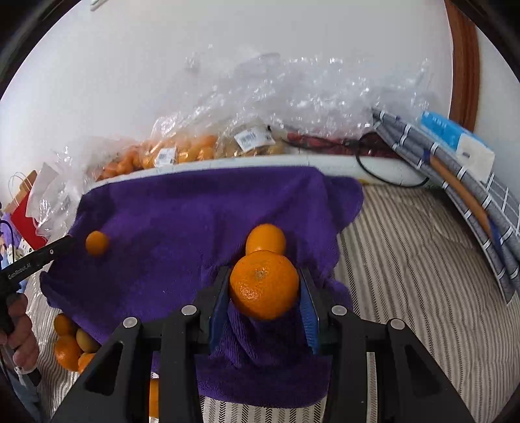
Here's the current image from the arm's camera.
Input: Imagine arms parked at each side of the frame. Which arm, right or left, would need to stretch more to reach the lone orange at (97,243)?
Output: right
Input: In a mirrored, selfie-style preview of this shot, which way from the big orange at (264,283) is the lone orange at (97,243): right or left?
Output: right
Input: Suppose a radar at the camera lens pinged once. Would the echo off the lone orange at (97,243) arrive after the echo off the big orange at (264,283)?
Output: yes
